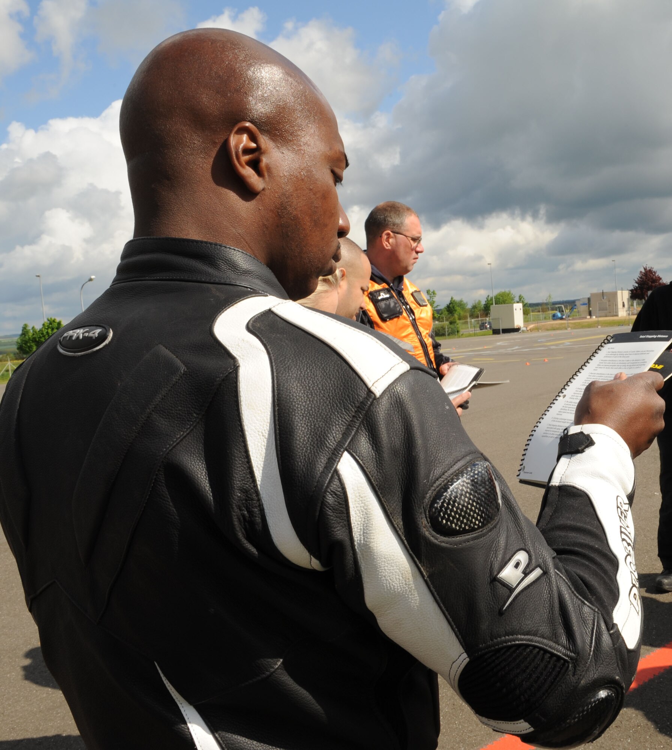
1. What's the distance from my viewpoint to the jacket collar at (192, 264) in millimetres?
Roughly 946 mm.
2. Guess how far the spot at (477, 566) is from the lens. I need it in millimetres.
Roughly 869 mm.
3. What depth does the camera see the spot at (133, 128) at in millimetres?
Roughly 977 mm.
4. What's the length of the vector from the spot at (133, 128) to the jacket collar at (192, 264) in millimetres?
Roughly 153 mm.
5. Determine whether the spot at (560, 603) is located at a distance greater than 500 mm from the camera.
Yes.
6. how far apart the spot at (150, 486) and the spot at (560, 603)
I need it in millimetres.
Roughly 379 mm.
